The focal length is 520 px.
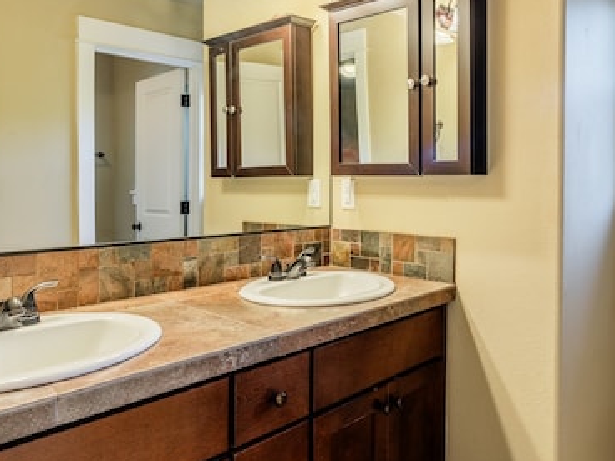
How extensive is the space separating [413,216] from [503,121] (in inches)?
17.8

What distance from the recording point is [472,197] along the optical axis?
161 cm

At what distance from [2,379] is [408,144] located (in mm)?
1249

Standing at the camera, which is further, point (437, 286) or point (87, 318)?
point (437, 286)

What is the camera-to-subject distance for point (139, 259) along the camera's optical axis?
156 cm

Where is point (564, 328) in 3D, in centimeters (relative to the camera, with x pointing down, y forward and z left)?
(28, 147, -74)

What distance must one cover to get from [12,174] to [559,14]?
1.51m

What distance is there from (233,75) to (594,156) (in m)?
1.25

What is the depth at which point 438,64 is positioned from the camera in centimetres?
158

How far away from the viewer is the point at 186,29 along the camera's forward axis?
169cm

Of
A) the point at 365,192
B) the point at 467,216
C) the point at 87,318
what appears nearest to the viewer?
the point at 87,318

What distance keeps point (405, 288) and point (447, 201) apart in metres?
0.32

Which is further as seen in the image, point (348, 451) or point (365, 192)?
point (365, 192)

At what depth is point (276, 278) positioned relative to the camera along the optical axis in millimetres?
1734

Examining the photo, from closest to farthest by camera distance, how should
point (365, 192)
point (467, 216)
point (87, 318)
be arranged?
point (87, 318), point (467, 216), point (365, 192)

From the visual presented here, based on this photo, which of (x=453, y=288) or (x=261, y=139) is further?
(x=261, y=139)

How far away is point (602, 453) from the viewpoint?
1783 millimetres

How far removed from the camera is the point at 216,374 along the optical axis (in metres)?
1.07

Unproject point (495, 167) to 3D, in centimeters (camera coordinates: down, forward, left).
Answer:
(-19, 155, -58)

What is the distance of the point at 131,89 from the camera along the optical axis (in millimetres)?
1571

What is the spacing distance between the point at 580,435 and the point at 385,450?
0.64m

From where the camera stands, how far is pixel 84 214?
1484mm

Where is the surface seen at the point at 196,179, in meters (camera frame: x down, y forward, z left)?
(-0.17, 1.76, 0.36)
